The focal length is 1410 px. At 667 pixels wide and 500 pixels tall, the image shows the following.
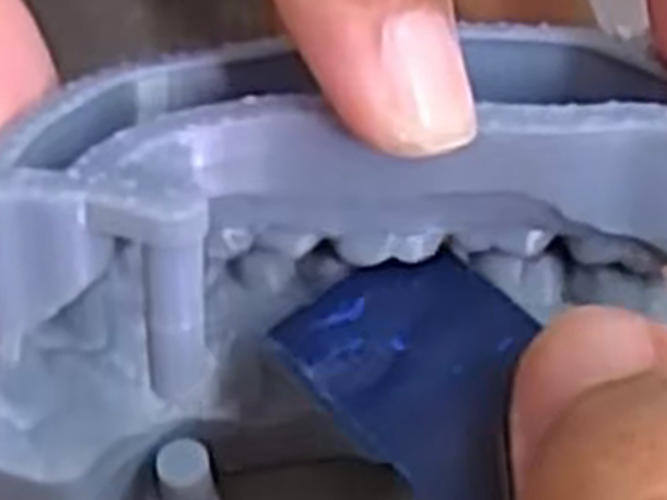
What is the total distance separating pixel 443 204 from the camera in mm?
130

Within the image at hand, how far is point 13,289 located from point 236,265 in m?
0.029

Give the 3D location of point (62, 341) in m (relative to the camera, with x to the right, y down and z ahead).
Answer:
(-0.026, 0.009, 0.136)

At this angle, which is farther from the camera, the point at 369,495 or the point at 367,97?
the point at 369,495

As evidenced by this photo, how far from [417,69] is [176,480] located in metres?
0.048

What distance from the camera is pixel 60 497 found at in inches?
5.13

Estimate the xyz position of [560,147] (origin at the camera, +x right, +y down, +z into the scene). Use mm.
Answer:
(20, -9, 123)

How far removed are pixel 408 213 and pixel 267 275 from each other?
0.018m

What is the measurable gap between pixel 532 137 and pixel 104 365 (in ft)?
0.153

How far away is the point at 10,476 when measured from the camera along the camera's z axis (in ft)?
0.420

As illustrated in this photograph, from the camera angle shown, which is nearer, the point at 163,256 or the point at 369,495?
the point at 163,256

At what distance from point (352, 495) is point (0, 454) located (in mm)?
40

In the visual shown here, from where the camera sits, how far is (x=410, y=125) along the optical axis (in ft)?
0.381

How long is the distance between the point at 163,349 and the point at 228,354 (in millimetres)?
22

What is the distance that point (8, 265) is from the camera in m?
0.116

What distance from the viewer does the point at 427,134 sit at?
0.117 metres

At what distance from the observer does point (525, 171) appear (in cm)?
12.5

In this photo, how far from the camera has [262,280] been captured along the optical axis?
141 mm

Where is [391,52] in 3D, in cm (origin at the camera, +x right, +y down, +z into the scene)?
(0.5, -1.6, 11.5)

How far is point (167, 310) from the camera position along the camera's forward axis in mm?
117

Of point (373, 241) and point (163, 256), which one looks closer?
point (163, 256)
